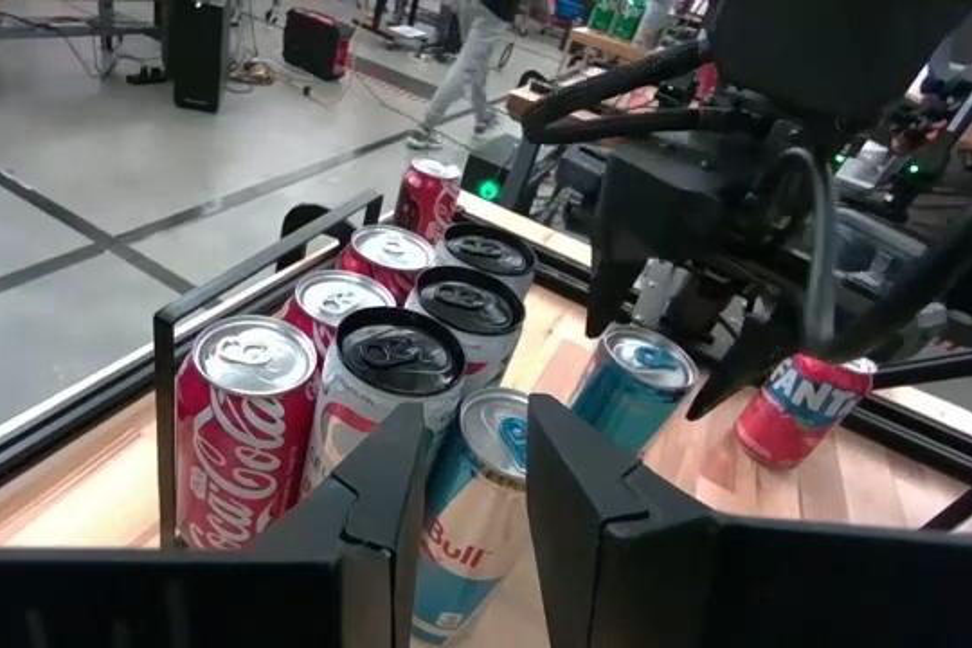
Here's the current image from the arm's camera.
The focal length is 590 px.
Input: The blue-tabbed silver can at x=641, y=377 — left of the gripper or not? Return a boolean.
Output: false
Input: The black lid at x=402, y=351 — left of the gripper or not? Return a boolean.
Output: true
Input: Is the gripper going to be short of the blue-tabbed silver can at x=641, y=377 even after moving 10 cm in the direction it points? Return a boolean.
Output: true
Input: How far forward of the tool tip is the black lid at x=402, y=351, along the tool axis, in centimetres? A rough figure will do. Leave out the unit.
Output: 12
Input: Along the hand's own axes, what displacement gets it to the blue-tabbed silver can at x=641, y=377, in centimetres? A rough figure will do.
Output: right by 11, down by 7, forward by 18
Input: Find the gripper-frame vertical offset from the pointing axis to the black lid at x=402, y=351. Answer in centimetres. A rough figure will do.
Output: down by 3
